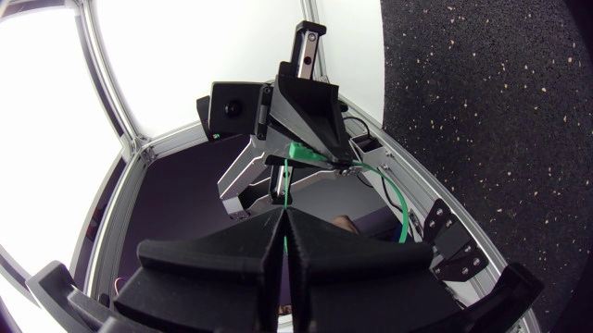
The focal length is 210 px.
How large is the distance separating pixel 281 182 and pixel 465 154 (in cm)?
28.2

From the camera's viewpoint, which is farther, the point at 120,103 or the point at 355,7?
the point at 120,103

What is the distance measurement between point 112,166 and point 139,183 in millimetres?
124

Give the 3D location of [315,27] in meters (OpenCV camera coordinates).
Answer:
(0.022, -0.101, 0.142)

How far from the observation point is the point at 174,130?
714 mm

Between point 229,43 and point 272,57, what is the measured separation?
0.163 metres

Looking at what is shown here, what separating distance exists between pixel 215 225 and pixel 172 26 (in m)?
1.377

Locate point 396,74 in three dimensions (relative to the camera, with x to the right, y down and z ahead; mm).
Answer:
(211, -159, 349)

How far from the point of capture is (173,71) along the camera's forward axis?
0.610 m

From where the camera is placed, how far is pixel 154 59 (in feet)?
1.838

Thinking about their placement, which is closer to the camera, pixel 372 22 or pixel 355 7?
pixel 372 22

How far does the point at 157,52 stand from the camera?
0.550 meters

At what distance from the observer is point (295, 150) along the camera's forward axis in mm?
94

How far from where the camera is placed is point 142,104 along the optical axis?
0.632 meters

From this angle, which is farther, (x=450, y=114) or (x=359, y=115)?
(x=359, y=115)

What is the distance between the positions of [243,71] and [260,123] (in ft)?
1.956

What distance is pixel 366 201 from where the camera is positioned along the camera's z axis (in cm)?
155.7

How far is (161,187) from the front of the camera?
1.750 meters

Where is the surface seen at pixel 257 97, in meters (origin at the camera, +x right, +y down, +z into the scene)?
(-0.027, -0.052, 0.180)

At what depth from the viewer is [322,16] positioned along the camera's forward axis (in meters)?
0.560

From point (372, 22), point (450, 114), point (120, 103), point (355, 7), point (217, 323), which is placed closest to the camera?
point (217, 323)

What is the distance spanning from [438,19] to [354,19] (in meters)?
0.270

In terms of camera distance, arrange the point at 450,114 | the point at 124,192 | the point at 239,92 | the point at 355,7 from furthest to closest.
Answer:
the point at 124,192, the point at 355,7, the point at 450,114, the point at 239,92
